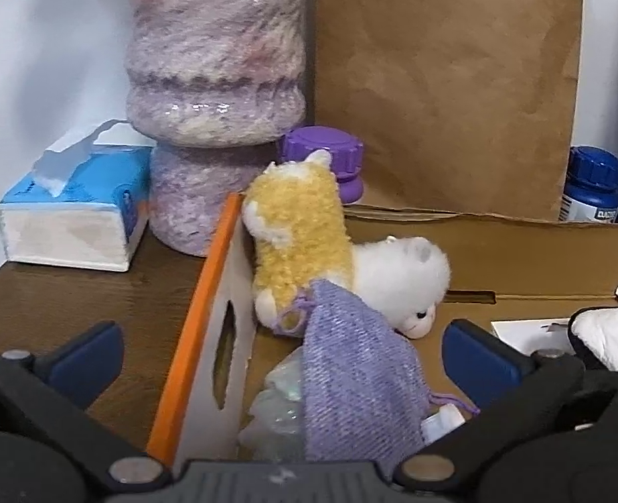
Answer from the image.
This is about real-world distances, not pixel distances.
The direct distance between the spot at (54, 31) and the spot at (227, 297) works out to 35.4 cm.
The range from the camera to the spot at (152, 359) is 27.6 cm.
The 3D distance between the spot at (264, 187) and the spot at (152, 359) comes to 11.8 cm.
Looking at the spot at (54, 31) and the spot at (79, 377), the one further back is the spot at (54, 31).
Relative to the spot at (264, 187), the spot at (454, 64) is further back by 4.7 cm.
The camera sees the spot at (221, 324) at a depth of 23.3 cm.
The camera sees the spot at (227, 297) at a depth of 24.9 cm.
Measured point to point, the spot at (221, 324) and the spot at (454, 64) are 23.0 cm apart.
